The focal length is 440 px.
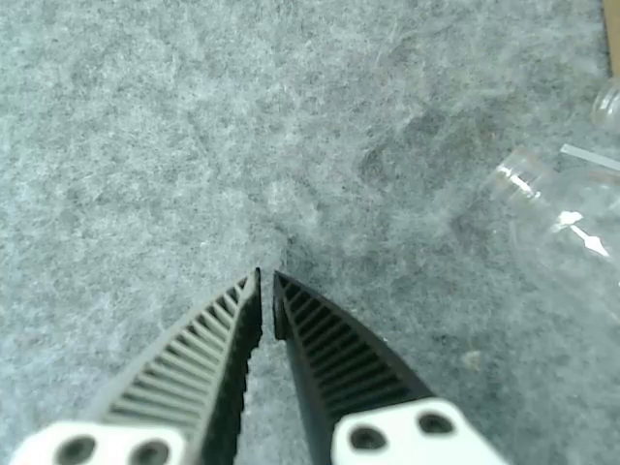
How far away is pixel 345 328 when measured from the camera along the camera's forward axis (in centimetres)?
10.5

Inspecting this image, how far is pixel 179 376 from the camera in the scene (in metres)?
0.091

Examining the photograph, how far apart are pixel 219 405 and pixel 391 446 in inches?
1.36

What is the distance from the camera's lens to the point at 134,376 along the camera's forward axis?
90mm

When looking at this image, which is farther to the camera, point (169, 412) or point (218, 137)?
point (218, 137)

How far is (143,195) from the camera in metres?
0.152

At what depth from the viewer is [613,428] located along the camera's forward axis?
0.133m

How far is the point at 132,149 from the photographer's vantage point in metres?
0.155

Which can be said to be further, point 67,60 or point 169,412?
point 67,60

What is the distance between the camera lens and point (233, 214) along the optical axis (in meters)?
0.149

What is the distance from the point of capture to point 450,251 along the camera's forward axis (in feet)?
0.474

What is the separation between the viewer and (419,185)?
5.86 inches

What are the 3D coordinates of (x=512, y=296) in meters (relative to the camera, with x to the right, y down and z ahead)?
(0.066, 0.019, 0.141)

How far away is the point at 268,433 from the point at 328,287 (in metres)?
0.049

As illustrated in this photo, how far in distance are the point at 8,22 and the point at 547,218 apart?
8.23 inches

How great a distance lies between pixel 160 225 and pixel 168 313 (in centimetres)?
3.0

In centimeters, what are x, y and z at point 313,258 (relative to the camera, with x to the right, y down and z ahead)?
(0.1, 0.7, 14.5)

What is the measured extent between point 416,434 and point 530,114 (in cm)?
12.5

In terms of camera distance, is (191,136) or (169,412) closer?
(169,412)

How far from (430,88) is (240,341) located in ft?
0.360

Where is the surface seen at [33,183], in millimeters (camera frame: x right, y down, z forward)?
(-97, -19, 154)
